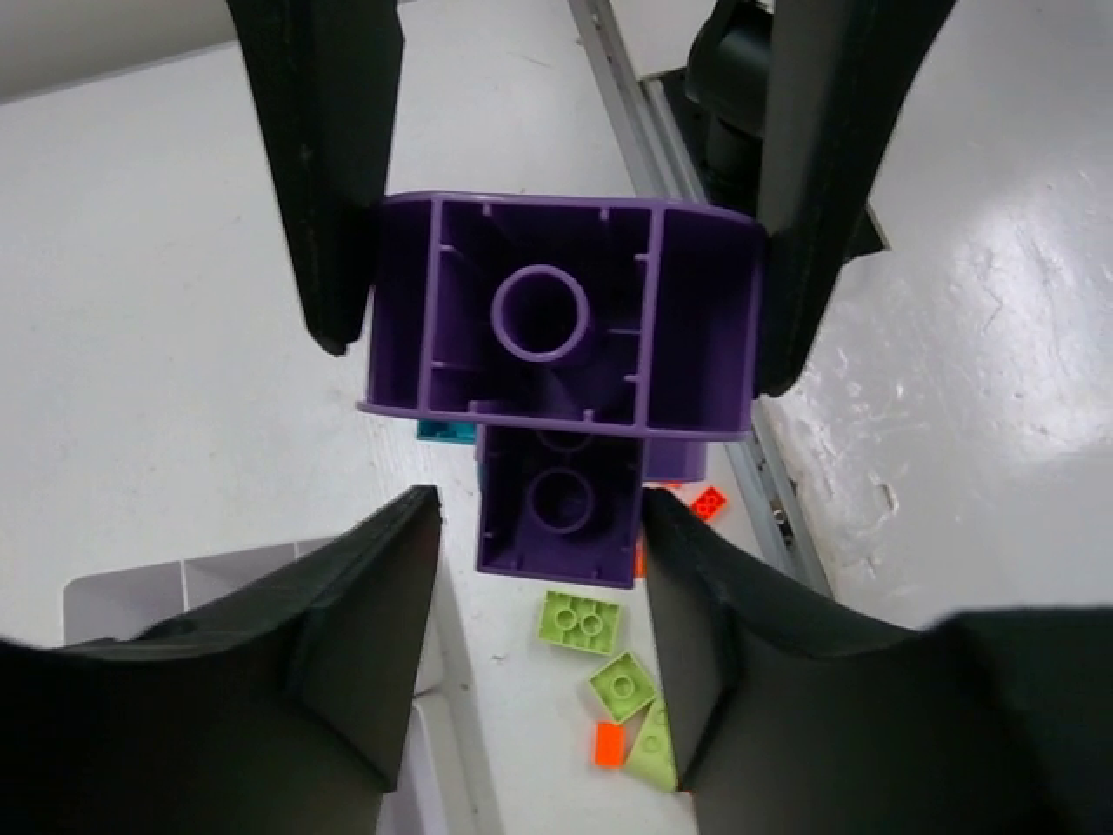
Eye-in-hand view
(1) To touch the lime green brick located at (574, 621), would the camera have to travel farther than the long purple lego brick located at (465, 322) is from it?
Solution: Yes.
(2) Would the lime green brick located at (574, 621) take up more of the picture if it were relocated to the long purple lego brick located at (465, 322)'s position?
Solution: Yes.
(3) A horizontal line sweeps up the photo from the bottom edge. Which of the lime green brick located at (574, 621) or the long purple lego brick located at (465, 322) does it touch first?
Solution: The lime green brick.
